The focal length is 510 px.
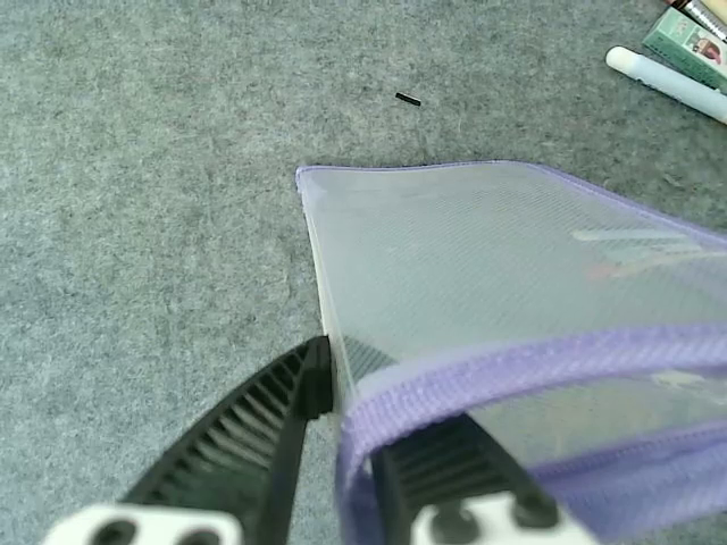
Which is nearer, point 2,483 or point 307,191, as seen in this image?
point 307,191

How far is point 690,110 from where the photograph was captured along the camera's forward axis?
29.0cm

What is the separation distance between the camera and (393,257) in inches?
6.84

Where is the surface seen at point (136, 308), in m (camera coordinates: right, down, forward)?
(-0.122, 0.020, 0.280)

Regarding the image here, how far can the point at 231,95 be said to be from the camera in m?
0.29

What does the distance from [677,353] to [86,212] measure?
28.6 centimetres

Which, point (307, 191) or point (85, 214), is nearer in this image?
point (307, 191)

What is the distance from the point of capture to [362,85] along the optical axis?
290 millimetres

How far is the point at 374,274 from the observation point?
0.16 m

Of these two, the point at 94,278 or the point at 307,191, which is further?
the point at 94,278

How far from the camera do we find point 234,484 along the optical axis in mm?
85

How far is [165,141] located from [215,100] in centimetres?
3.6

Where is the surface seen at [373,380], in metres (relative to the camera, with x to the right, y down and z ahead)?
(0.002, 0.023, 0.109)

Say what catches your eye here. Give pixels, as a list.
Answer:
- pouch (477, 261)

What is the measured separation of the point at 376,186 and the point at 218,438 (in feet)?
0.54

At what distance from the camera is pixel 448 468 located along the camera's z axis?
92 mm

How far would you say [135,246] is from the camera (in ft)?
0.93

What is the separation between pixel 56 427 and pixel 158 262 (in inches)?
4.03
